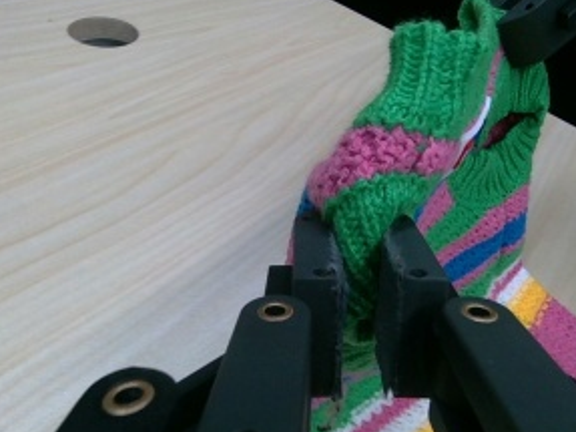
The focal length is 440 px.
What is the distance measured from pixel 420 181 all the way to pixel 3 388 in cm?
15.9

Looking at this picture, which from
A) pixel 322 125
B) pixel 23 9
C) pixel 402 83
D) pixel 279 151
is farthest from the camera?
pixel 23 9

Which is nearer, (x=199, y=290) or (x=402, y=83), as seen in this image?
(x=402, y=83)

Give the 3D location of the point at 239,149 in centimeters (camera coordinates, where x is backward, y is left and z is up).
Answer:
(-26.8, 2.9, 4.1)

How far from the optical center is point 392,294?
8.1 centimetres

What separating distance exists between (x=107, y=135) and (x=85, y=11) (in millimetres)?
158

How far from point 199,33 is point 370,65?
14.7 cm

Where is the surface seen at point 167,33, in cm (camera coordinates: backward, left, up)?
(-35.0, 9.6, 14.6)

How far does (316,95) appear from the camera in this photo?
1.074 feet

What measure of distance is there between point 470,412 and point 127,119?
0.837 feet

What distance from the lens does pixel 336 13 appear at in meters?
0.443

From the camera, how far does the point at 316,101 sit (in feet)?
1.055

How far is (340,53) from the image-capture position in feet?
1.251

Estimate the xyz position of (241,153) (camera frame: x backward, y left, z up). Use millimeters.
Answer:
(-267, 28, 38)

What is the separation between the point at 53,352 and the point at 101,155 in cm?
11.5

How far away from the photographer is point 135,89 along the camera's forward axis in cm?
29.1

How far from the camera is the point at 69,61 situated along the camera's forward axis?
299mm

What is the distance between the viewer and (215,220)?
0.227 meters

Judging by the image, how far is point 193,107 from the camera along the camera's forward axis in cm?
28.9

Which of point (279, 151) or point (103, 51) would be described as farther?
point (103, 51)

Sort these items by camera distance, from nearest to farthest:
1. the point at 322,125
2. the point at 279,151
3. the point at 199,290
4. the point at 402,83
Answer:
the point at 402,83 < the point at 199,290 < the point at 279,151 < the point at 322,125

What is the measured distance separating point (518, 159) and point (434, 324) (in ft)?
0.448
